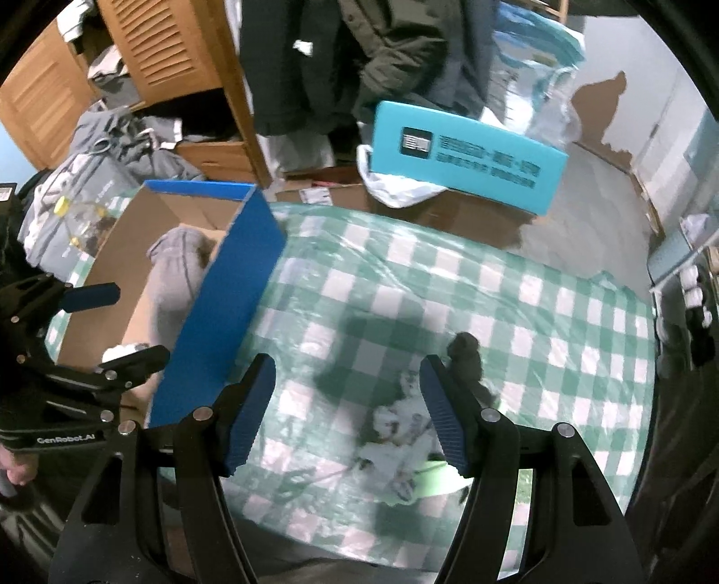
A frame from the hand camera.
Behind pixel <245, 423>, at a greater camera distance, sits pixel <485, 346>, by 22 centimetres.
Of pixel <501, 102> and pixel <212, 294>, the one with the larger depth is pixel <501, 102>.
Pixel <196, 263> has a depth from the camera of 32 centimetres.
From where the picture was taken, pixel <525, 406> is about 26 centimetres away.
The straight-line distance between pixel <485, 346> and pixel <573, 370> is 14 centimetres.
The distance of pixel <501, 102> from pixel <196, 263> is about 54 centimetres.
